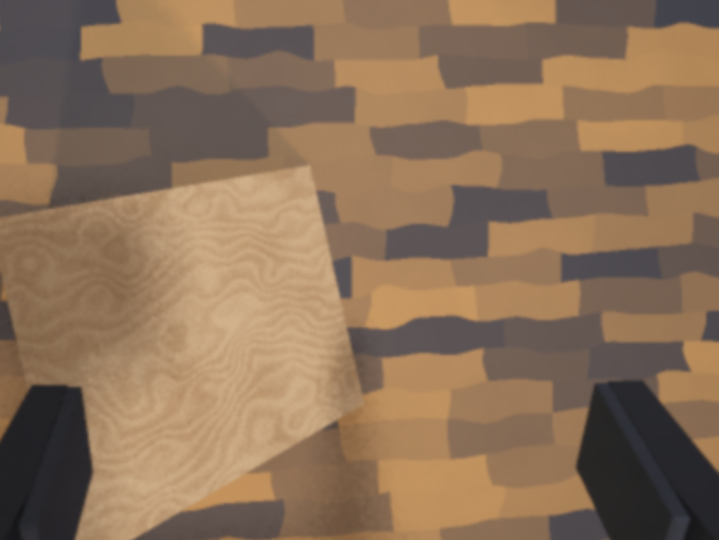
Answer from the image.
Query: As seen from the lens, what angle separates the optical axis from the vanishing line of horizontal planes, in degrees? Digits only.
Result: 77
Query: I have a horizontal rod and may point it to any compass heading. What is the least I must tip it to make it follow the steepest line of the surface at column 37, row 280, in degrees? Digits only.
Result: 41
